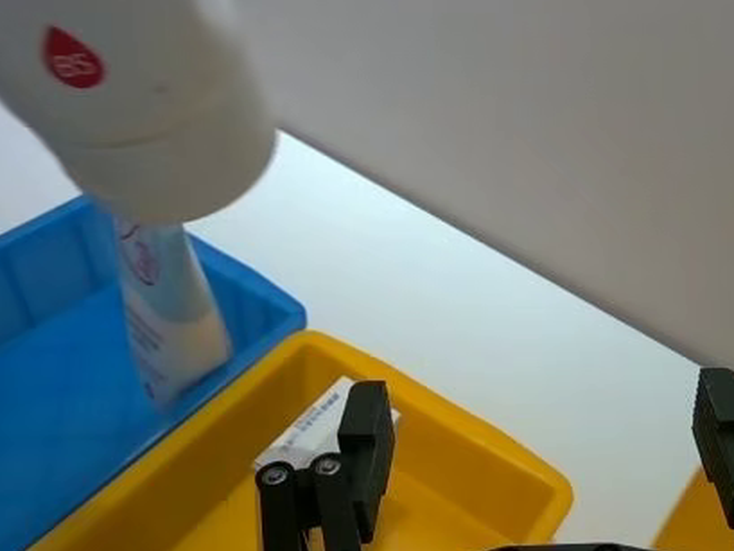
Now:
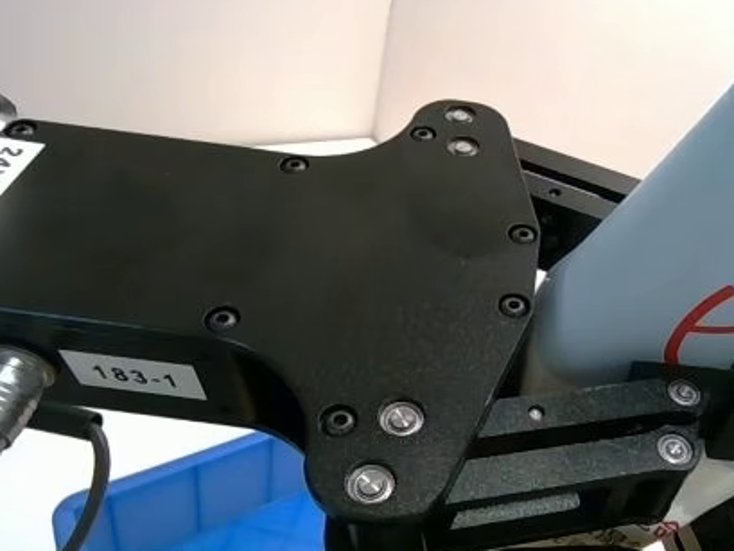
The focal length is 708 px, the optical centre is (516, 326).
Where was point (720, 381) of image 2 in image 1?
moved
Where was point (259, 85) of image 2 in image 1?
out of view
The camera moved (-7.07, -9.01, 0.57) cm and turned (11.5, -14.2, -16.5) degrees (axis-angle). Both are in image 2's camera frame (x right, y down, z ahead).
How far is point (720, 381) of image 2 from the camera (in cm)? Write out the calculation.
Same point in image 1: it moved, so can't triangulate
Depth by eye ≈ 11.5 cm
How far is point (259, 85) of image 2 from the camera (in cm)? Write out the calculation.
Same point in image 1: out of view, so can't triangulate
Depth by eye ≈ 81.7 cm
